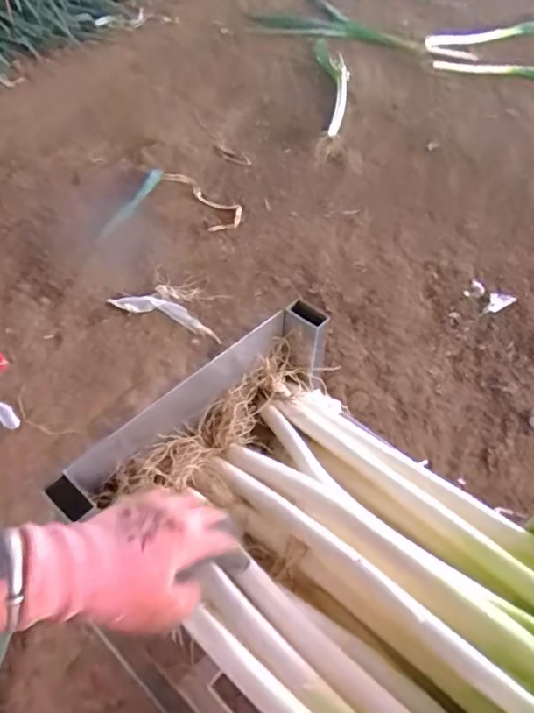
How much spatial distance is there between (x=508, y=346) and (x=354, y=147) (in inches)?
26.09

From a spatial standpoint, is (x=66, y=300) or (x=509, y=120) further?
(x=509, y=120)

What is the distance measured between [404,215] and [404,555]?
930 mm

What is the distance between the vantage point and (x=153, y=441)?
0.467 m

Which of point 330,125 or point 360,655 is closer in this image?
point 360,655

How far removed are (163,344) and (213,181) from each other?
49.3 cm

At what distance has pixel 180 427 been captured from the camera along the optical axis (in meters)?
0.487

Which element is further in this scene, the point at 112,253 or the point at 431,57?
the point at 431,57

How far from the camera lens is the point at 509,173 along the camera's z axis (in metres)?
1.264

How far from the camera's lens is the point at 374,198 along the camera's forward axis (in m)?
1.218

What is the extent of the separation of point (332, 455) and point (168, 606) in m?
0.231

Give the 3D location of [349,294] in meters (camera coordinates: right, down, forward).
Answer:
(0.160, -0.119, 1.030)

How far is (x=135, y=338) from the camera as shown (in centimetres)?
92.9

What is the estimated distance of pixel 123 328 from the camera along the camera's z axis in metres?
0.943

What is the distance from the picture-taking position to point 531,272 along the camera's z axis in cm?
108.7

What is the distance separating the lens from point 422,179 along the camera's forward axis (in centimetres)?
128.3

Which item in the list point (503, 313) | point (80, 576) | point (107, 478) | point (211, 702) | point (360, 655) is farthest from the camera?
point (503, 313)

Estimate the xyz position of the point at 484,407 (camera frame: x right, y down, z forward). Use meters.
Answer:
(0.359, 0.085, 0.879)

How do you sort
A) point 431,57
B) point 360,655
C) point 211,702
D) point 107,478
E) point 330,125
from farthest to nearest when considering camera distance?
point 431,57
point 330,125
point 211,702
point 107,478
point 360,655

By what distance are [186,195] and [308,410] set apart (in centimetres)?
80.0

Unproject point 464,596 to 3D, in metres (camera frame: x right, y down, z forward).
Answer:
(0.144, 0.174, 0.388)

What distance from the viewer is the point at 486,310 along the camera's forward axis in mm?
1017

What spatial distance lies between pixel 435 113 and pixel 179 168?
731mm
